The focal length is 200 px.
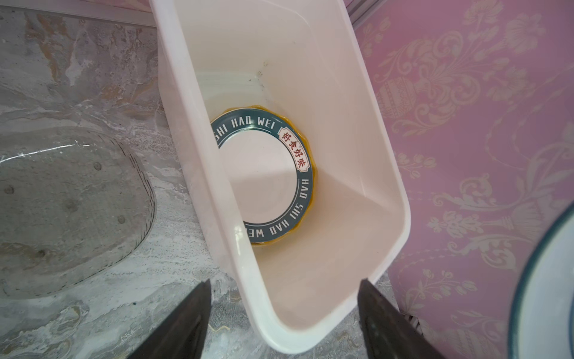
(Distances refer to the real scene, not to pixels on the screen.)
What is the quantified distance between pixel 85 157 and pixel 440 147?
57.9cm

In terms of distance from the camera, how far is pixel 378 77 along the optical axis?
47.1cm

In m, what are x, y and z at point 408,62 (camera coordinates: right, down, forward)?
(0.259, -0.222, 0.420)

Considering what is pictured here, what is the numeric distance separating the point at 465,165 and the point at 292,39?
0.39 m

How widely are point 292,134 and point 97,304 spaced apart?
0.30 metres

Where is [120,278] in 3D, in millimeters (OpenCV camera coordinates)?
(-183, 106, 224)

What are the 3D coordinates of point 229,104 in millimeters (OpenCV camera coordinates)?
(-94, -114, 342)

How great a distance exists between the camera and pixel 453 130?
0.39m

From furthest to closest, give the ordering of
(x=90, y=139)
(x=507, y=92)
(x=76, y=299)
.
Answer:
1. (x=507, y=92)
2. (x=90, y=139)
3. (x=76, y=299)

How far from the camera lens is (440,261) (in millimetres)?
467

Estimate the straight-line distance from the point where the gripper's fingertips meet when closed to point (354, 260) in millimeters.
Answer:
147

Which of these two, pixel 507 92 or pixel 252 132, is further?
pixel 507 92

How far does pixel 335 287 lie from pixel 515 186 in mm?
397

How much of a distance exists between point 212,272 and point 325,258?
0.16m

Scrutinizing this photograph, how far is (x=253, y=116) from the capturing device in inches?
11.95

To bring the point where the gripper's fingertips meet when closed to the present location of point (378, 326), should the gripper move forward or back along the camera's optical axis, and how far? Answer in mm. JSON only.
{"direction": "back", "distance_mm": 21}

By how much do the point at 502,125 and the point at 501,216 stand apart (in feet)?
0.51

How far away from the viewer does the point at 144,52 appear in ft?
0.92

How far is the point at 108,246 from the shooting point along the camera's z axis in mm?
223

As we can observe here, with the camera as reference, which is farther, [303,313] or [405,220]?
[405,220]

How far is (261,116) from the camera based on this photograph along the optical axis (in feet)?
1.02

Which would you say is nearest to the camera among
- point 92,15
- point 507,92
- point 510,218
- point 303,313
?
point 303,313

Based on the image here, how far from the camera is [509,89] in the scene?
327 millimetres

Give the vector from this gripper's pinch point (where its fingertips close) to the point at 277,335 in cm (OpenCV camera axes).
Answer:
(-0.5, 4.6, 3.5)

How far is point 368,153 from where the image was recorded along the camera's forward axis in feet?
0.88

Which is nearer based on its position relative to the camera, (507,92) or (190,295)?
(190,295)

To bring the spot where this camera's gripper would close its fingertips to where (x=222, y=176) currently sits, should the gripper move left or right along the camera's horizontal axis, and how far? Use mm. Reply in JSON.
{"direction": "left", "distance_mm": 40}
